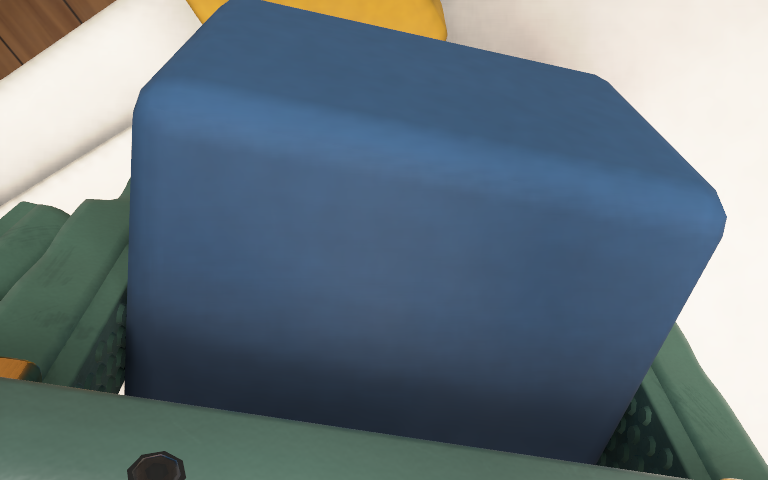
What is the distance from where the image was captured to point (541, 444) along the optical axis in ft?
0.347

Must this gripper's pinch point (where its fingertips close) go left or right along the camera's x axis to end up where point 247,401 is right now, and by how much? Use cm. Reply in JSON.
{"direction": "left", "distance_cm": 1.9}

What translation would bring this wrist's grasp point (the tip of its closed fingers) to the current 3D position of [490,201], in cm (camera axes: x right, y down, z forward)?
(1.5, -0.1, -6.9)

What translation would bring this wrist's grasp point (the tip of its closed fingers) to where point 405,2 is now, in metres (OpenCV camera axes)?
(0.009, -0.082, 0.088)

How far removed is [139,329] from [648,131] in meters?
0.082

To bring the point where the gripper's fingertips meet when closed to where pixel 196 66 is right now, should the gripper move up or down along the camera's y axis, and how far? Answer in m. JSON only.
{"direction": "up", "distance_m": 0.018}

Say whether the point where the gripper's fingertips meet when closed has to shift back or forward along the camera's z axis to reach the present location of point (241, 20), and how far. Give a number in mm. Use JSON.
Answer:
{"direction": "back", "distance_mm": 45}

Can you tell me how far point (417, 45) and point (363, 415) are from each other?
6.5 cm

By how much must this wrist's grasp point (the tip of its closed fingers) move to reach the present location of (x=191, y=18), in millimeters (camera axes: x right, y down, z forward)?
(-87, -98, 152)

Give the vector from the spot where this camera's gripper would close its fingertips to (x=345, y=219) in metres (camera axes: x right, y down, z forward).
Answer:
(-0.004, 0.001, -0.068)

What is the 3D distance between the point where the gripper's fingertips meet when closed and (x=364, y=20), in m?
0.120

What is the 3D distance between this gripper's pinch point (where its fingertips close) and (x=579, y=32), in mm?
196

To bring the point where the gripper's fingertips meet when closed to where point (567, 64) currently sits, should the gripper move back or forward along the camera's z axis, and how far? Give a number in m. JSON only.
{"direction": "forward", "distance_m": 0.156}

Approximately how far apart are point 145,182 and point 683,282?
72 mm

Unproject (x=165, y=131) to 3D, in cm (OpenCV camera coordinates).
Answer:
(-2.6, -1.3, 7.8)

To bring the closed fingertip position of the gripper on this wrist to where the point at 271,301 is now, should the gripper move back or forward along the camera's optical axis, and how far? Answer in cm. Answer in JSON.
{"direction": "back", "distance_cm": 6.2}

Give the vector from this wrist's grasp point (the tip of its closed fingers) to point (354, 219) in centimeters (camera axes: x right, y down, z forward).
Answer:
(-0.2, 0.1, -6.8)

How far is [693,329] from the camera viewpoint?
379mm

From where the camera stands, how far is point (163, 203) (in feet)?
0.272

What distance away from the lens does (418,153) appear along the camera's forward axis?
82 mm
